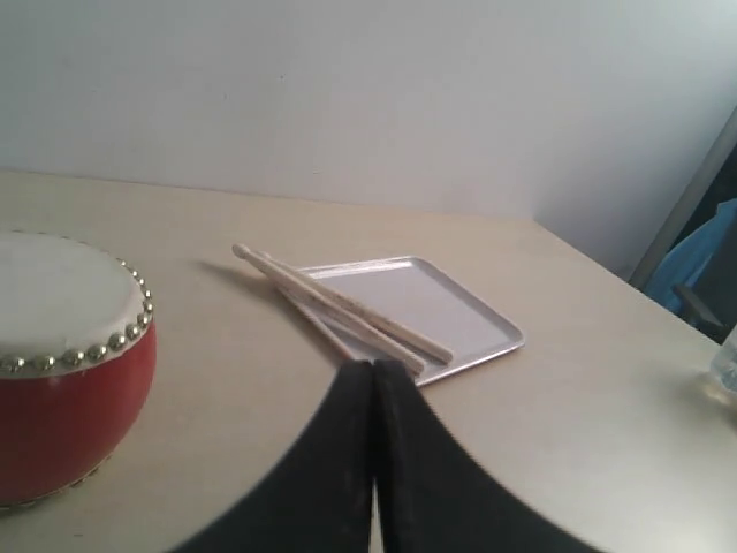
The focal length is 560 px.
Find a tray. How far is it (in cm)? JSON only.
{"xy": [405, 288], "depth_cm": 68.1}
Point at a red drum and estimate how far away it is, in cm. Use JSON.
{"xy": [77, 336], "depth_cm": 27.2}
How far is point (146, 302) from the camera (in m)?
0.317
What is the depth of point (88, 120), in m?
0.618
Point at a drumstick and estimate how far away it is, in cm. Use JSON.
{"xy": [280, 277], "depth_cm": 56.2}
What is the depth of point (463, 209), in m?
1.033
